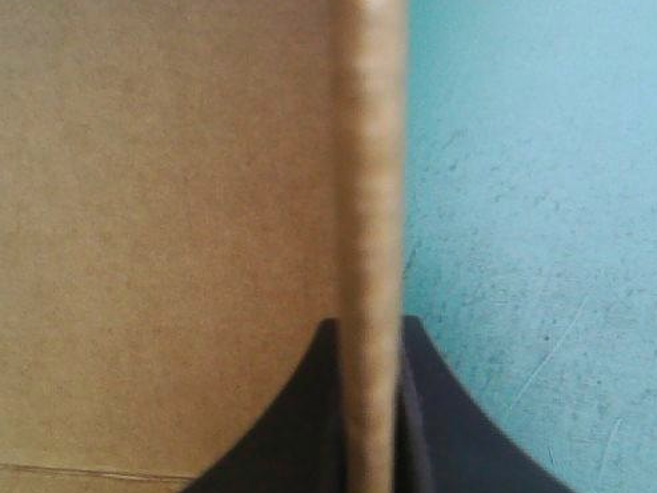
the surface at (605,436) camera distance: 31.8 cm
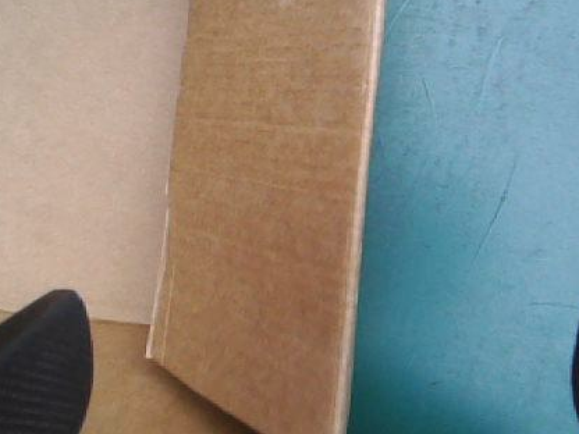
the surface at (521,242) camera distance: 28.3 cm
